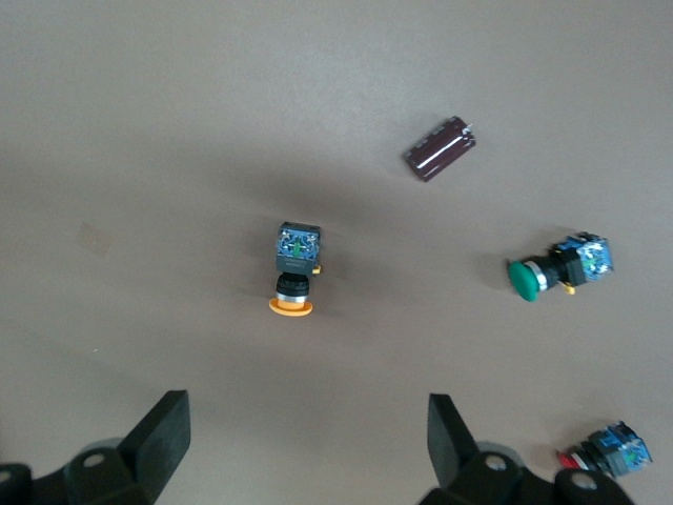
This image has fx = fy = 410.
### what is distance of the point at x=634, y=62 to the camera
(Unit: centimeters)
32.6 cm

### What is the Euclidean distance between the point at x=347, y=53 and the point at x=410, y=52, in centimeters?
5.1 cm

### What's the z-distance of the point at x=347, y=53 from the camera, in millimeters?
326 mm

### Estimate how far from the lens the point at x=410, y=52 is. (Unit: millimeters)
325 mm

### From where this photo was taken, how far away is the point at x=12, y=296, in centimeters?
38.8 cm

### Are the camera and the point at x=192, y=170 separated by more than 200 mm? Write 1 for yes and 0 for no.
1

